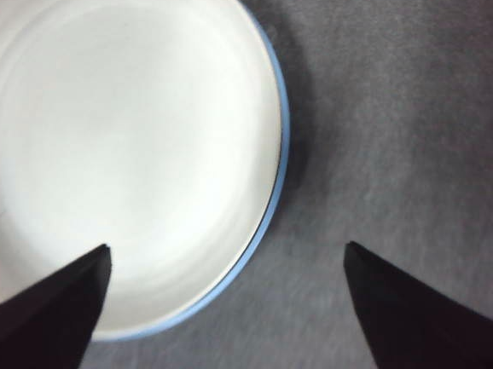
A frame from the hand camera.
1. Is the white plate at (110, 142) right of the gripper or left of it?
[A] left [B] right
[A] left
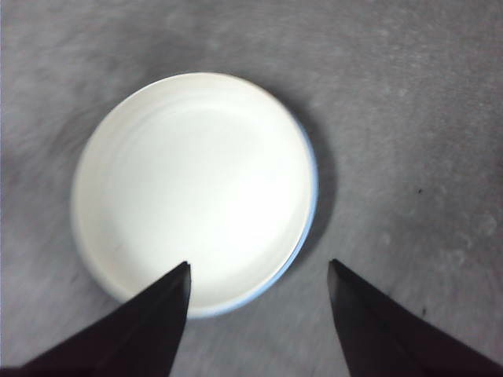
2. Is the white plate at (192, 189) right of the gripper or left of it?
[A] right [B] left
[B] left
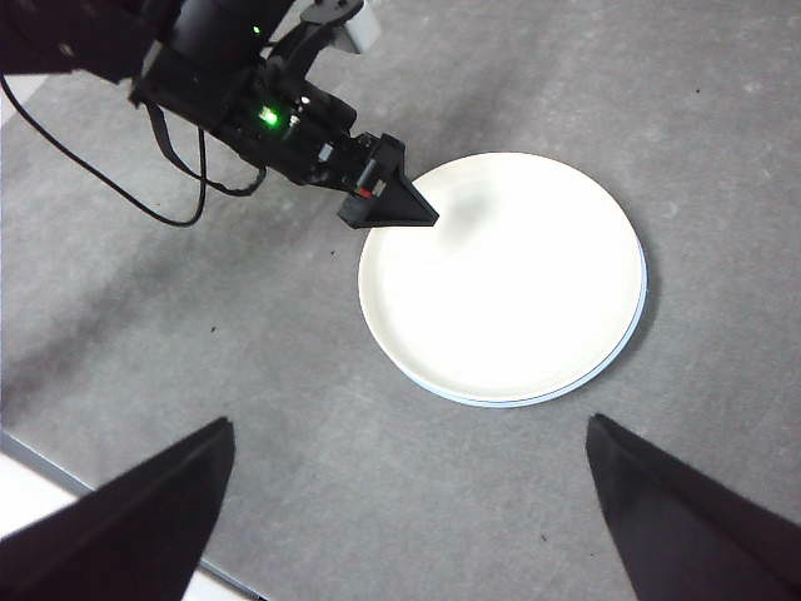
3. Is the white plate at (501, 277) right of the gripper or left of it?
[A] right [B] left
[A] right
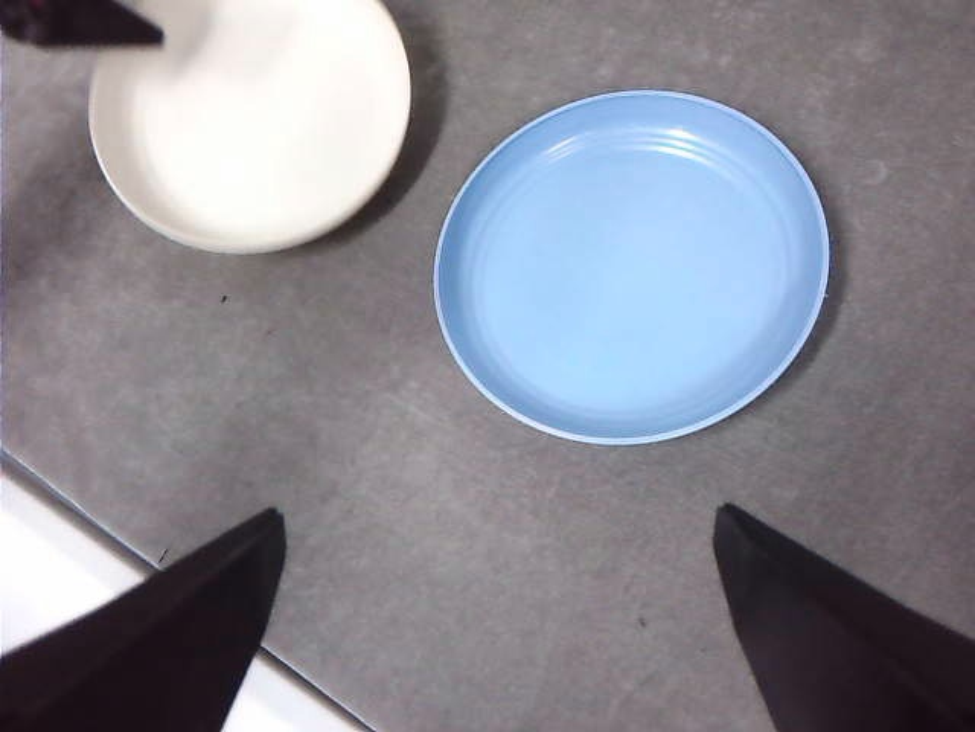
4. Is the white plate at (252, 124) right of the gripper or left of it?
[A] right [B] left
[B] left
